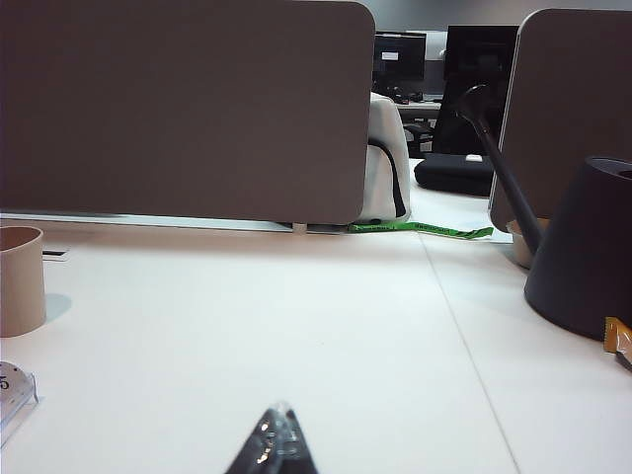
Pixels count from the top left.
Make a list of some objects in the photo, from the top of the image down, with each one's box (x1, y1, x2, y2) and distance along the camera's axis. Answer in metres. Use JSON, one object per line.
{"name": "gray desk divider", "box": [0, 0, 374, 224], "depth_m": 0.663}
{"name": "gray desk divider", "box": [490, 9, 632, 231], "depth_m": 0.627}
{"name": "black computer monitor", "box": [444, 26, 518, 79], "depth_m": 2.746}
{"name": "black computer monitor", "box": [373, 32, 426, 80], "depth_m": 3.630}
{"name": "black watering can", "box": [457, 86, 632, 340], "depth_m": 0.464}
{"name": "white bag", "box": [356, 93, 411, 223], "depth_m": 0.756}
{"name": "black office chair", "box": [403, 121, 434, 158], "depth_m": 3.442}
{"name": "black pouch", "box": [414, 153, 494, 197], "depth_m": 1.002}
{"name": "beige cup", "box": [507, 218, 549, 269], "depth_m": 0.634}
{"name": "green lanyard", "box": [348, 222, 494, 240], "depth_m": 0.762}
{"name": "beige cup", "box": [0, 226, 45, 338], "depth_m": 0.430}

